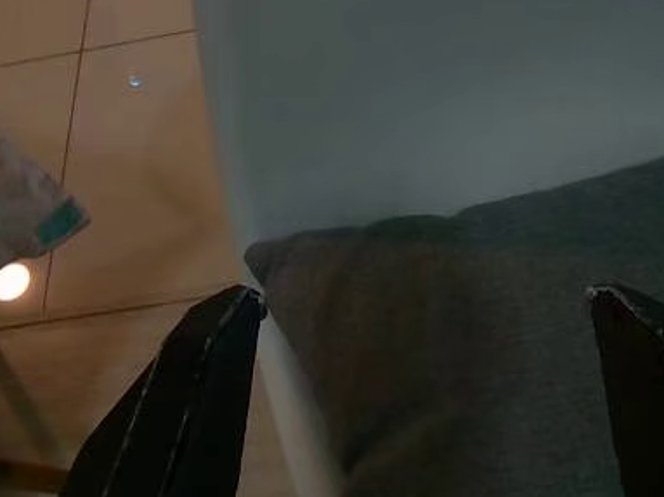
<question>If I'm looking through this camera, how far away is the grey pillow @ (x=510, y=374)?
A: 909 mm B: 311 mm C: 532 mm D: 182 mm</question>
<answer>B</answer>
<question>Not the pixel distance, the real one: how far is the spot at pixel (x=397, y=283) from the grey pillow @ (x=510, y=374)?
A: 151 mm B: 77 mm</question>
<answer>B</answer>
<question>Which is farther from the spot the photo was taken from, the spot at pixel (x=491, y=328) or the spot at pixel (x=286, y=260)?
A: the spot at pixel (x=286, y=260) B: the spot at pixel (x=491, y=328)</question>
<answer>A</answer>
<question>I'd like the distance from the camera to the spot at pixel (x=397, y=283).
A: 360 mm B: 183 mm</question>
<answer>A</answer>
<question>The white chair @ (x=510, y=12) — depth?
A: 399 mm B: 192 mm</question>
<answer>A</answer>
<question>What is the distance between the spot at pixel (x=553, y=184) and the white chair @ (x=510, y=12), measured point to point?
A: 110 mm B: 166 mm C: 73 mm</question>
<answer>A</answer>
